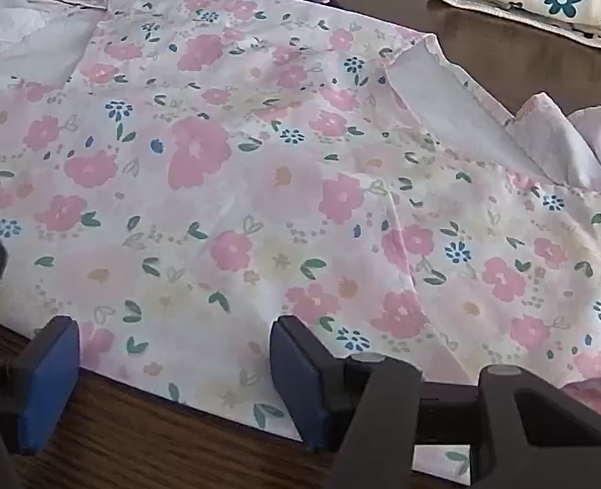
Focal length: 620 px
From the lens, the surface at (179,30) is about twelve inches away.
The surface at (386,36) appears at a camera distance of fourteen inches.
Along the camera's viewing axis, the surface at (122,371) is six inches out.
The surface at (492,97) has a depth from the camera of twelve inches.
